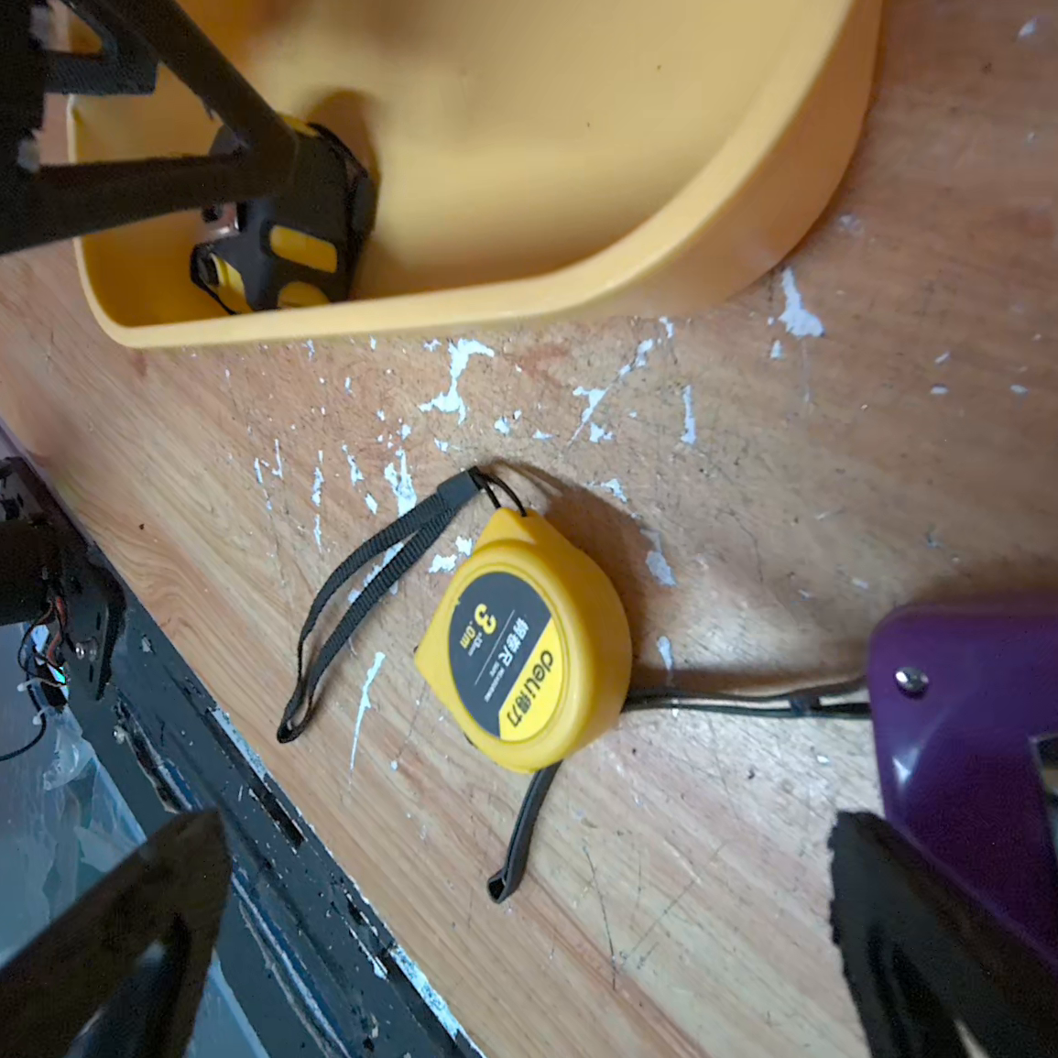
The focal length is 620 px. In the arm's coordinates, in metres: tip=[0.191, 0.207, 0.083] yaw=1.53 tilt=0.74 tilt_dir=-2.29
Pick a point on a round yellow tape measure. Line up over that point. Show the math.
Round yellow tape measure: pixel (521, 656)
Spot straight below the gripper: (704, 713)
Offset right in the image ≈ -0.038 m
Offset up in the image ≈ 0.013 m
Image right, in the arm's axes = (cos(yaw), sin(yaw)) = (cos(1.53), sin(1.53)) = (0.041, 0.999)
Image up, in the arm's axes = (-sin(yaw), cos(yaw)) = (-0.999, 0.041)
Move = offset right * image right + offset up * image up = -0.038 * (0.041, 0.999) + 0.013 * (-0.999, 0.041) = (-0.015, -0.037) m
Goal = tip + move = (0.191, 0.207) + (-0.015, -0.037) = (0.176, 0.170) m
Length of the move = sqrt((-0.015)^2 + (-0.037)^2) = 0.040 m
Lined up already (within 0.02 m)? 0.040 >= 0.02, so no
